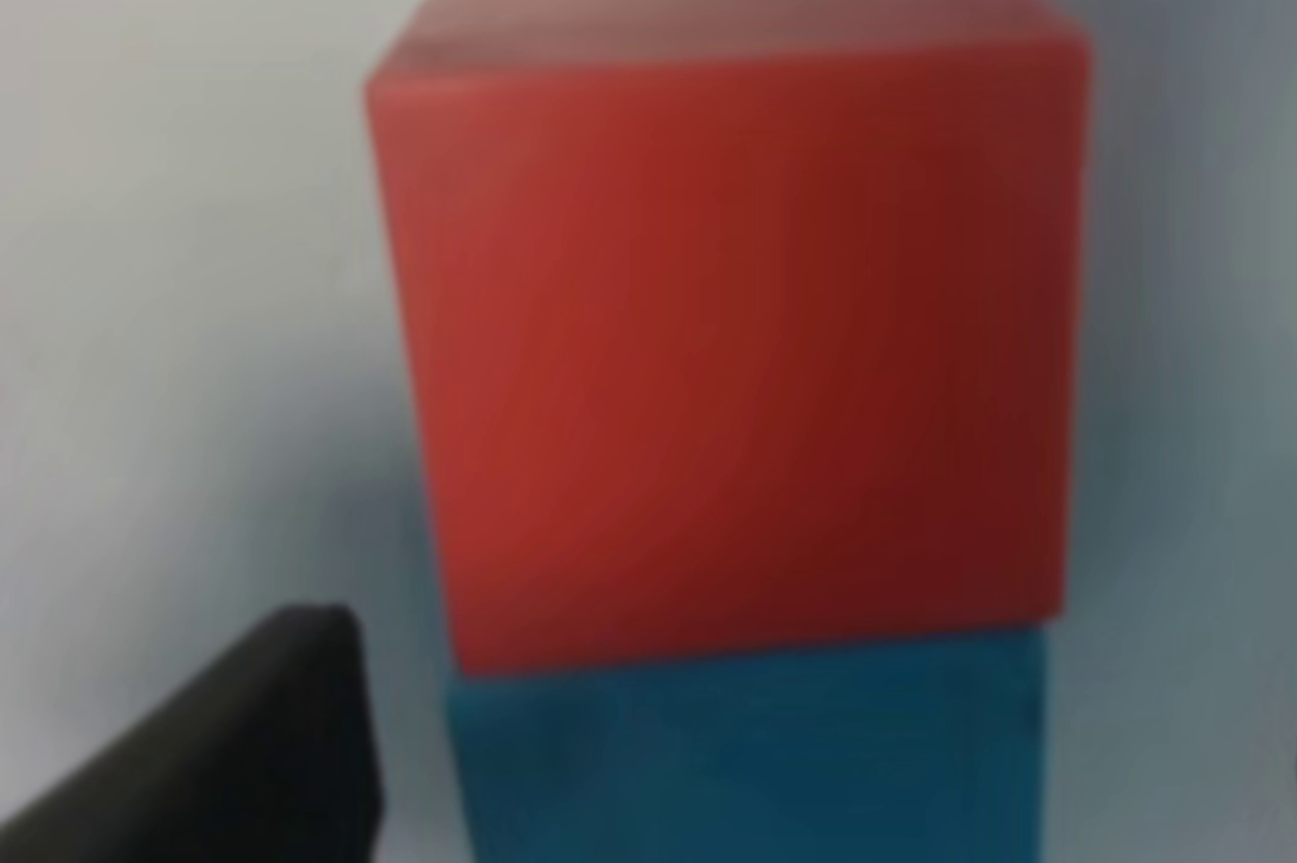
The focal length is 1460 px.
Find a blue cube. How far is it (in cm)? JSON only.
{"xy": [750, 755], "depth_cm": 9.9}
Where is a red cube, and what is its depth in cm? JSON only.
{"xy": [726, 288], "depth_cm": 8.8}
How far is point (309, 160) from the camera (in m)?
0.129
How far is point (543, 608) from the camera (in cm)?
9.5
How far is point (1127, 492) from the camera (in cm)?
15.1
